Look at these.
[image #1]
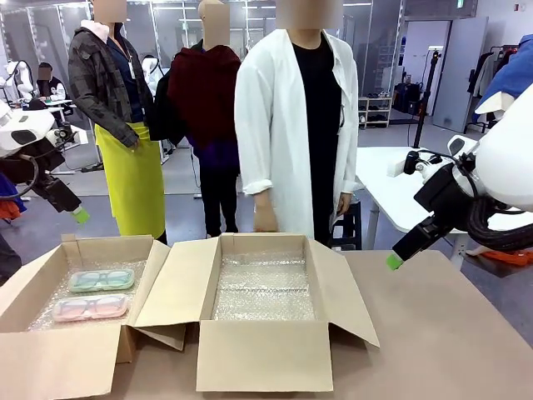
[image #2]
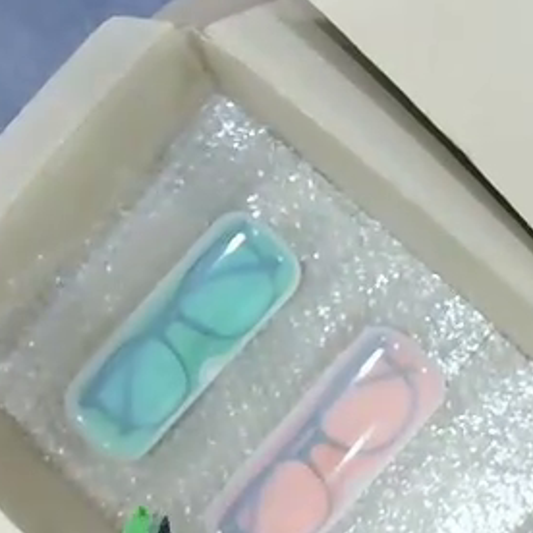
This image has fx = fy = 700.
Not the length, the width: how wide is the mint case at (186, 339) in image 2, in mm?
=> 64 millimetres
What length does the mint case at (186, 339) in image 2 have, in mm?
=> 174 millimetres
